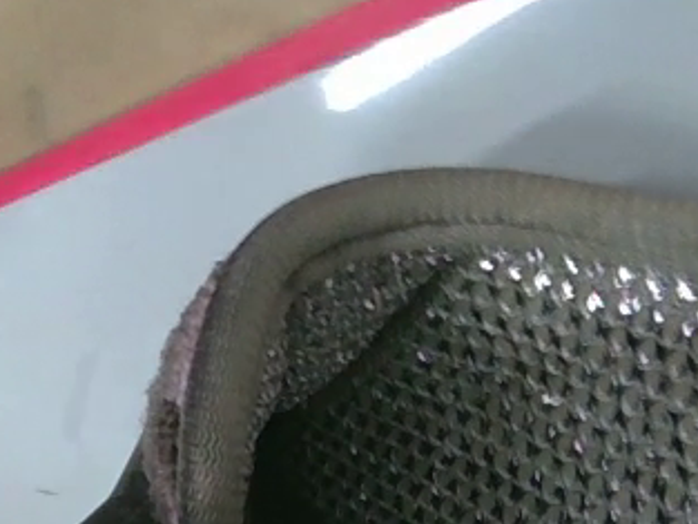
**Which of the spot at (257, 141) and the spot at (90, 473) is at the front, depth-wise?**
The spot at (257, 141).

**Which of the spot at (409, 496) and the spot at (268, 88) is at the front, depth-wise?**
The spot at (409, 496).

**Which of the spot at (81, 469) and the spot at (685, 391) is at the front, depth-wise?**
The spot at (685, 391).

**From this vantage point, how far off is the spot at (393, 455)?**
Roughly 12.2 centimetres.

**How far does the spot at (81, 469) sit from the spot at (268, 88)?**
Roughly 8.5 centimetres.

